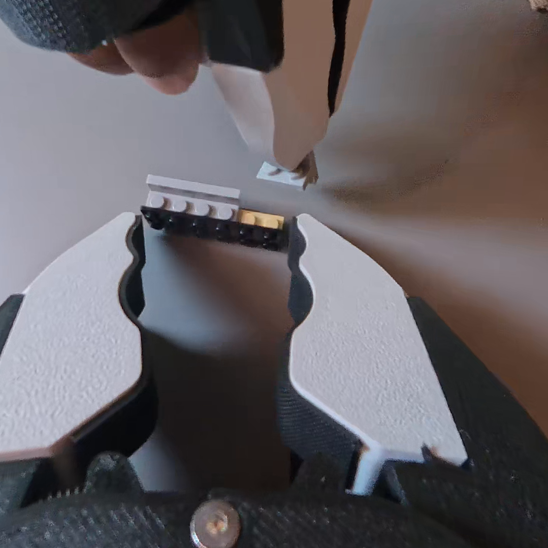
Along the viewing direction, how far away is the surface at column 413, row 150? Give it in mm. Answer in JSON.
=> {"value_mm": 162}
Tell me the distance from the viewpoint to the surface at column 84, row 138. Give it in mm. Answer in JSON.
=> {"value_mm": 151}
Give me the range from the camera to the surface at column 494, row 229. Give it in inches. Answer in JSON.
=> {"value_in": 6.2}
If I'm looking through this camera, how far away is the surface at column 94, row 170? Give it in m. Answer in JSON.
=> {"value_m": 0.149}
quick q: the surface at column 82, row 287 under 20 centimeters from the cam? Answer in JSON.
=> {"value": true}
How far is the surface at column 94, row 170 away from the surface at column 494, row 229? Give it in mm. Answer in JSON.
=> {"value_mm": 149}
